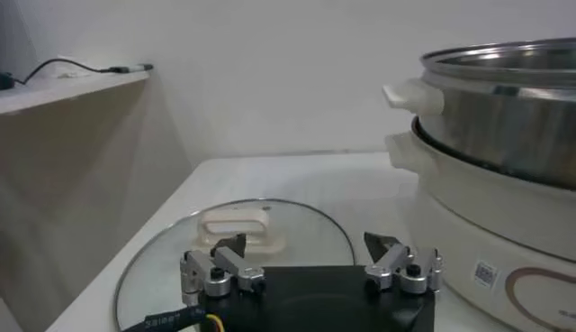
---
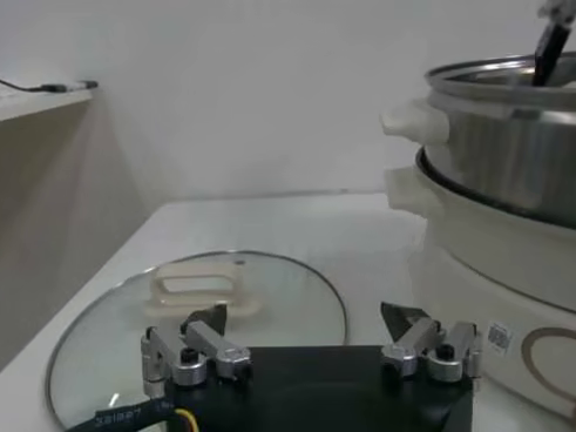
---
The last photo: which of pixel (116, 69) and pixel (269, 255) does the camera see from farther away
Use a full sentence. Of pixel (116, 69) and pixel (269, 255), the one farther from the camera is pixel (116, 69).
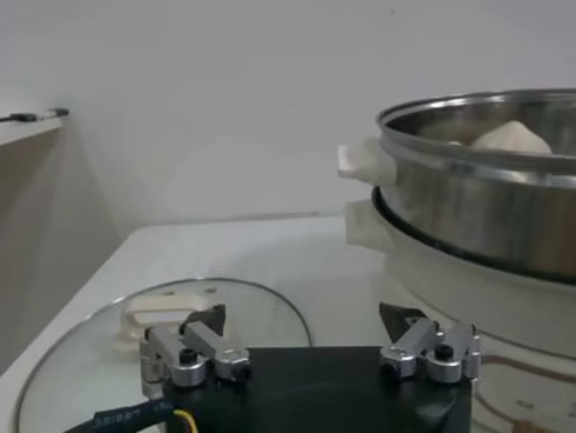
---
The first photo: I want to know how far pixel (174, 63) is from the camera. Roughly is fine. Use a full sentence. By my estimate, pixel (174, 63) is 63 centimetres from the camera.
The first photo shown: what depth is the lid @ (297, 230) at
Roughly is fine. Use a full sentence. The distance from the camera to the lid @ (297, 230) is 42 centimetres.
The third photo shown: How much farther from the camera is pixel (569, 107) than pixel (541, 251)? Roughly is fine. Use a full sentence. Pixel (569, 107) sits deeper in the scene than pixel (541, 251), by 18 centimetres.
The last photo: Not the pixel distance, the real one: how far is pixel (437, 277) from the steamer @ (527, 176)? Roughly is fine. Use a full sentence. A string stretched from pixel (437, 277) to the steamer @ (527, 176) would measure 10 centimetres.
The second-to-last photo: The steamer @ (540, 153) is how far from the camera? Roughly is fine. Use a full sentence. The z-distance from the camera to the steamer @ (540, 153) is 21 centimetres.
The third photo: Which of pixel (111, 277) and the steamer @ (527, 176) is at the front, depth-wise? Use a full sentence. Out of pixel (111, 277) and the steamer @ (527, 176), closest to the camera is the steamer @ (527, 176).
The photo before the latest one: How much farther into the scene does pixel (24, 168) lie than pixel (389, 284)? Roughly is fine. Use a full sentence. The depth of pixel (24, 168) exceeds that of pixel (389, 284) by 28 centimetres.
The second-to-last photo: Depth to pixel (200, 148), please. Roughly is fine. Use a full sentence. The estimated depth of pixel (200, 148) from the camera is 68 centimetres.
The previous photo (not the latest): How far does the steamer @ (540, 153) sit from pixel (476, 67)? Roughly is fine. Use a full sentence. The straight-line distance between pixel (476, 67) and the steamer @ (540, 153) is 20 centimetres.
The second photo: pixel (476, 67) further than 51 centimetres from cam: No
